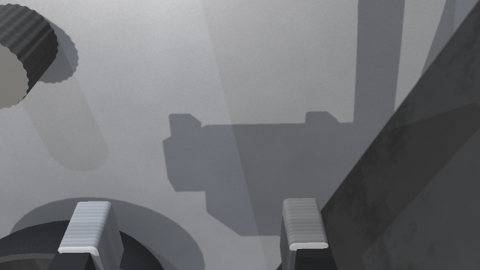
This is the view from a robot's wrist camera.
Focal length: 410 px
Question: How big is the sideways gap from the hand to the cap seen at <23, 52>, and which way? No need to be exact. Tell me briefly.
Answer: Something like 54 millimetres left.

Question: If you want to line up with the spot at <145, 263>, is it a left or a right move? Tell me briefly.
Answer: Easy: left.

Question: The spot at <13, 208> is to the right of the end effector, true?
Answer: no

Question: I need to know whether the spot at <216, 105> is less than 100 millimetres from the hand's fingertips.
Answer: yes

Question: Forward distance along the gripper's pointing direction, fingertips to the cap seen at <23, 52>? No need to be exact. Tell me briefly.
Answer: Around 40 millimetres to go.

